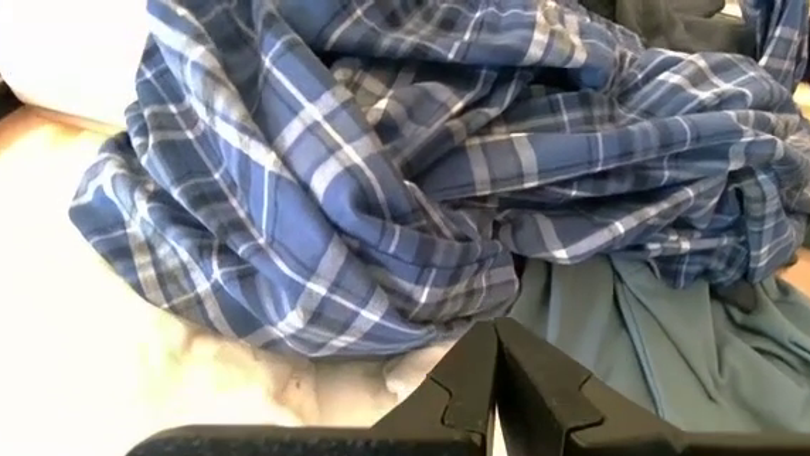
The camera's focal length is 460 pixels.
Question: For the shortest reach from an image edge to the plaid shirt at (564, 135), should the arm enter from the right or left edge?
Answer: right

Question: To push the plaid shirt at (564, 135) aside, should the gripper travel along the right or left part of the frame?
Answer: right

